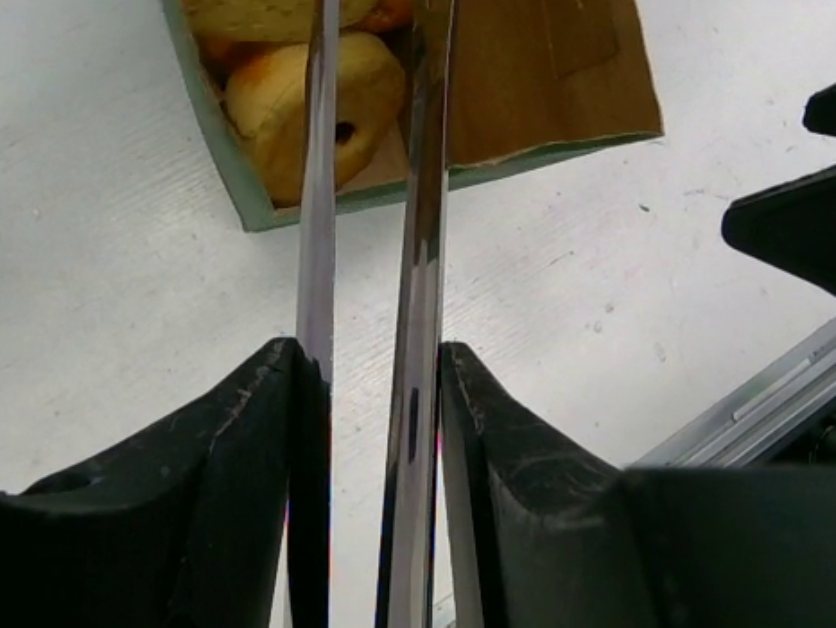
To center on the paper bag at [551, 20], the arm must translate right.
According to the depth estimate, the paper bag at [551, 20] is 9.1 inches from the camera.
